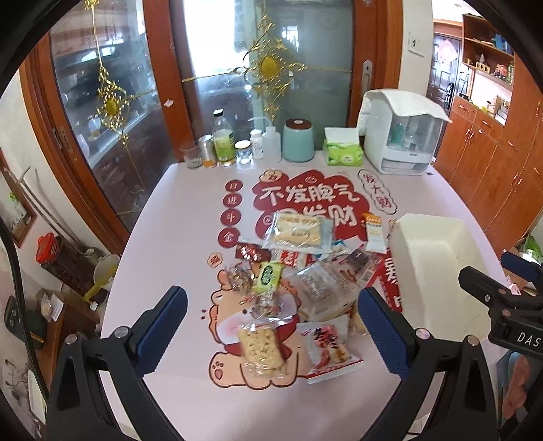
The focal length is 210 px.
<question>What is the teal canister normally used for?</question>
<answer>Storing things</answer>
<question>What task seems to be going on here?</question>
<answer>Probably picking up or sorting small packets</answer>
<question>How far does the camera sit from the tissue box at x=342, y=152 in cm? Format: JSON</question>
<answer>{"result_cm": 63.5}</answer>
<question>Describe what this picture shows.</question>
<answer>A wide-angle view of a pale table scattered with small wrapped packets, with a white open bin on the right, bottles and containers along the far edge, and black gripper parts in the foreground.</answer>
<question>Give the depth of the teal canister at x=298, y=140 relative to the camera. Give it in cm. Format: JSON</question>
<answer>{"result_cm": 62.8}</answer>
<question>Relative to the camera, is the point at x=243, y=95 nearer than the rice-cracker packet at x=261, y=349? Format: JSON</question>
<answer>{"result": false}</answer>
